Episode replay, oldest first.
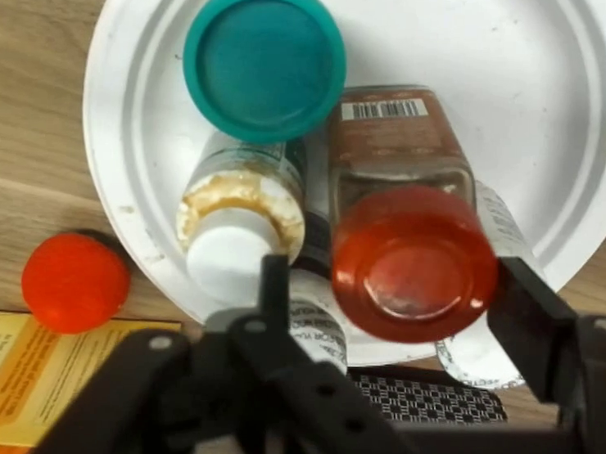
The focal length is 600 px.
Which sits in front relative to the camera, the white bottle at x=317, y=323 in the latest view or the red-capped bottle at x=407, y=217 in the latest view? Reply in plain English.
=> The red-capped bottle.
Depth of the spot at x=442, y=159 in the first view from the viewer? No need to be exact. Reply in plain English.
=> That's 7 inches.
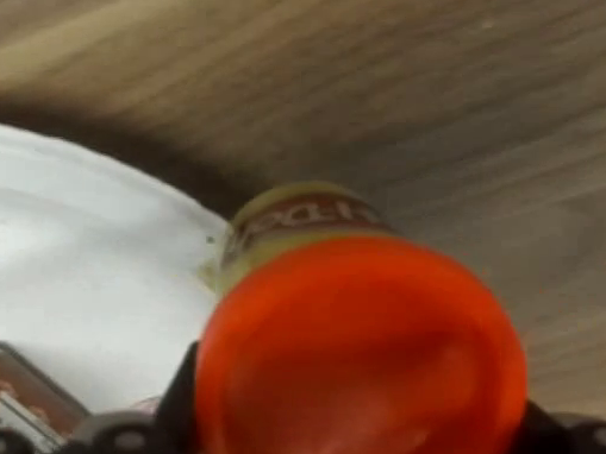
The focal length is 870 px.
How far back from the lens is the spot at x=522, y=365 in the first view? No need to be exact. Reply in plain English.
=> The camera is 6 inches from the spot at x=522, y=365 in the first view.
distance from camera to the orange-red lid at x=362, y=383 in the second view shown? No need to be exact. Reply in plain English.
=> It's roughly 6 inches from the lens.
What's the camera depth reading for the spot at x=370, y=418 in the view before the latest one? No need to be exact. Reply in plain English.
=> It's roughly 4 inches from the lens.
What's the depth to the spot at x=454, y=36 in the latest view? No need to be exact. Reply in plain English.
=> About 8 inches.
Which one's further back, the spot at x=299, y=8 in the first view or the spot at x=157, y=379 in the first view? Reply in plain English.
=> The spot at x=299, y=8 in the first view is deeper.
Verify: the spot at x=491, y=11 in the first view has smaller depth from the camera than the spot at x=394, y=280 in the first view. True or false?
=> False.
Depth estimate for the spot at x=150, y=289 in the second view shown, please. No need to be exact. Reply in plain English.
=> Estimated at 9 inches.
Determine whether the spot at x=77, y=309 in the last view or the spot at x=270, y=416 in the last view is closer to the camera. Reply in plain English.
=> Closer: the spot at x=270, y=416 in the last view
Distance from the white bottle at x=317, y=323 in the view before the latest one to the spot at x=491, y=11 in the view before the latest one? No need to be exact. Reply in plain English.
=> Roughly 5 inches in a straight line.
